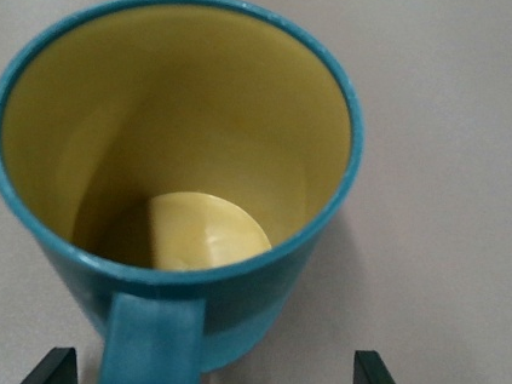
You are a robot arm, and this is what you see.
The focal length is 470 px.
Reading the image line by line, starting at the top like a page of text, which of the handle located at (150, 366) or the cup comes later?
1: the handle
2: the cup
1
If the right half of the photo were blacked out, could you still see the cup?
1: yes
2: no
1
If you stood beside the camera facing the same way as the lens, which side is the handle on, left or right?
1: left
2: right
1
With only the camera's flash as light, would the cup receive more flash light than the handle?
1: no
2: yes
1
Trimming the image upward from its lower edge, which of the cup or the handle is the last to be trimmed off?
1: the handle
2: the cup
2
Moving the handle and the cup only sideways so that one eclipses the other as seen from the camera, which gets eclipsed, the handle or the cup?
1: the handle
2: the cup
2
